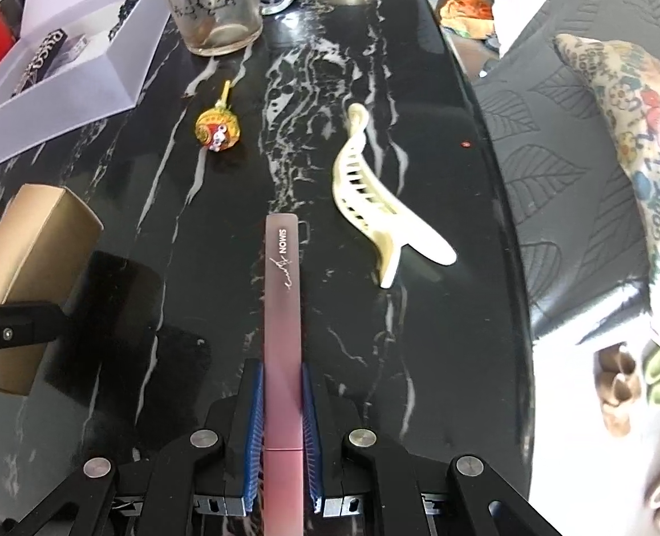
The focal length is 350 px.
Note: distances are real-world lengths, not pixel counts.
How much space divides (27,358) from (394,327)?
175mm

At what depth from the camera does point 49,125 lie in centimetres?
21.5

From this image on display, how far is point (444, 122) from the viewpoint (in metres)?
0.21

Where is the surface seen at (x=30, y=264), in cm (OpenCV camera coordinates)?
(-13.0, -0.2, 11.2)

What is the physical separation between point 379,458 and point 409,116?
0.21m

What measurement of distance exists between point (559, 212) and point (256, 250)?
29.7 cm

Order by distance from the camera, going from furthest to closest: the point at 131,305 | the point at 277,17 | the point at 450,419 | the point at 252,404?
the point at 277,17
the point at 131,305
the point at 450,419
the point at 252,404

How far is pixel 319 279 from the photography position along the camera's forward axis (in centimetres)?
16.8

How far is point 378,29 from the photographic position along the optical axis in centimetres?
26.9

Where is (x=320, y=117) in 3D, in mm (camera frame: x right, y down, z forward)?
(-4, -99, 215)

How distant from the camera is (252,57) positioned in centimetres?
25.2

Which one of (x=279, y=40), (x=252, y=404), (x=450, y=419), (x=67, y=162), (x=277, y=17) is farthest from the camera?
(x=277, y=17)

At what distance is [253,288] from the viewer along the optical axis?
16.7 cm

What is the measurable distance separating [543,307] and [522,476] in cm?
21.0

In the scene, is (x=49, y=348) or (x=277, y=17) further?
(x=277, y=17)

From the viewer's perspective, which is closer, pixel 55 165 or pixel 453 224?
pixel 453 224

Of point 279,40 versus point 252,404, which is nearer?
point 252,404

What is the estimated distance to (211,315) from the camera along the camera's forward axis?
0.527 feet

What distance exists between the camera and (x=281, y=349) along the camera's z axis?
12.0cm

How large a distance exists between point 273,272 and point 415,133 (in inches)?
5.48

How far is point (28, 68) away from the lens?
0.25 meters

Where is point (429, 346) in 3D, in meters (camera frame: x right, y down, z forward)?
(0.047, 0.035, 0.155)

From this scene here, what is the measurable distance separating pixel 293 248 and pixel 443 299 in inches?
3.06
